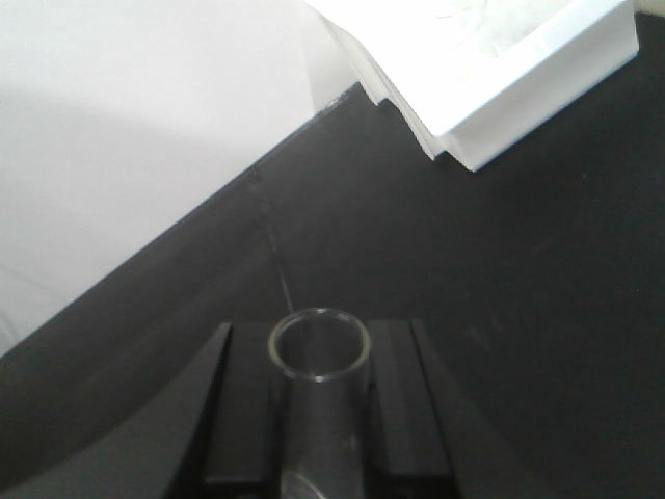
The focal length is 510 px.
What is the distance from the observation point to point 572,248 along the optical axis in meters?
0.271

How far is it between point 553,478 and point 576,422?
0.98 inches

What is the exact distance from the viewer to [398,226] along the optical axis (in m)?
0.372

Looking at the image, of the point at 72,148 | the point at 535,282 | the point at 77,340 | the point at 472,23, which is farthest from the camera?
the point at 77,340

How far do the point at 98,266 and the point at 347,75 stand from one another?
0.368 metres

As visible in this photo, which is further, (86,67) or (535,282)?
(86,67)

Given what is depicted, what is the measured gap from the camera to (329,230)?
0.424 metres

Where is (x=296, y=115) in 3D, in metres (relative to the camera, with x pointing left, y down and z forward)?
(0.027, -0.129, 0.574)

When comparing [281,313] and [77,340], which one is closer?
[281,313]

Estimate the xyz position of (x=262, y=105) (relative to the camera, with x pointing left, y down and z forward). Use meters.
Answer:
(0.064, -0.137, 0.560)

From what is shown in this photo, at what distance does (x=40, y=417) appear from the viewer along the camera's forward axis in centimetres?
51.4

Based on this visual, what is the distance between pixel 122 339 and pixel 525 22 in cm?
46.7

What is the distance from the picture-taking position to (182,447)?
0.228 feet

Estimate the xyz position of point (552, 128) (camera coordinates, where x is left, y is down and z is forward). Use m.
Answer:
(-0.154, -0.068, 0.341)

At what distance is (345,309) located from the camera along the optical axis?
34.7cm

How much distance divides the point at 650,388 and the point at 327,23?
35.7cm

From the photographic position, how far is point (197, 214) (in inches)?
24.04

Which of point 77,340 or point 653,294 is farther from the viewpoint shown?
point 77,340

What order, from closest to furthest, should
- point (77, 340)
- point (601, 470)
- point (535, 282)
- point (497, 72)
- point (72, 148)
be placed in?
1. point (601, 470)
2. point (535, 282)
3. point (497, 72)
4. point (72, 148)
5. point (77, 340)

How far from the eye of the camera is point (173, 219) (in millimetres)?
605

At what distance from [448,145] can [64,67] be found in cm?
38.4

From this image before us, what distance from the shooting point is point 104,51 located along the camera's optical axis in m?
0.502

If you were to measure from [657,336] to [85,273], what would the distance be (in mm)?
581
